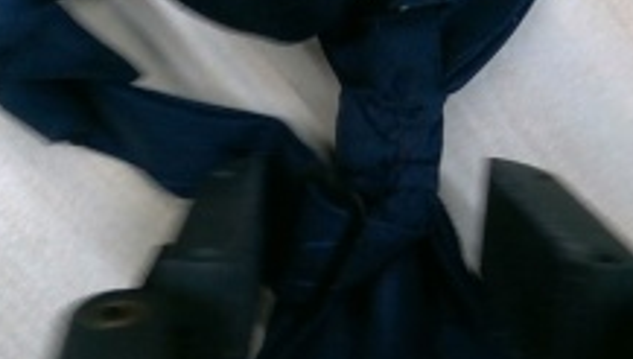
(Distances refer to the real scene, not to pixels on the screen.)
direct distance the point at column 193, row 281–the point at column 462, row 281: 1.8 inches
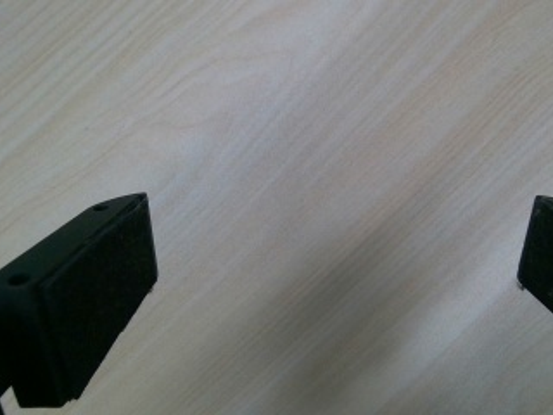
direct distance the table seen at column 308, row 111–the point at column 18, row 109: 5.1 inches
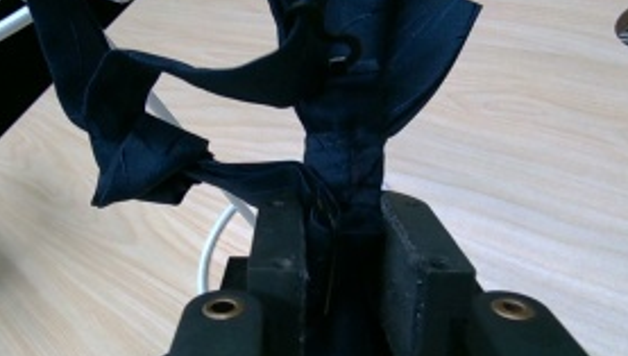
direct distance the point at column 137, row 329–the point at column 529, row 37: 12.6 inches
